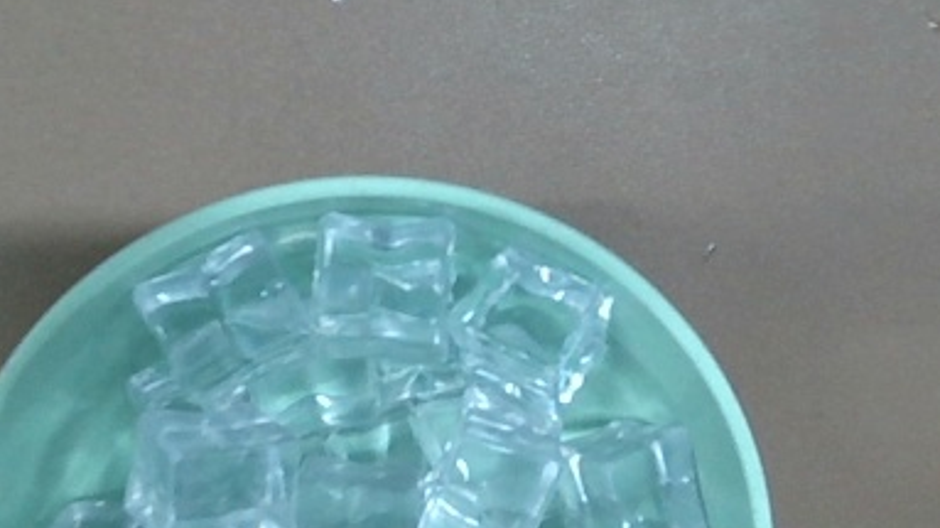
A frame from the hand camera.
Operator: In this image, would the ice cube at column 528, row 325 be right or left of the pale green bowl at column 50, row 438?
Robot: right
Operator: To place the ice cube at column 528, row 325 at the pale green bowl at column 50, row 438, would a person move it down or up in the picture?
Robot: down
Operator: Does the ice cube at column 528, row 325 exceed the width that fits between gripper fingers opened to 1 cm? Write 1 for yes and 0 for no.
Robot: 1
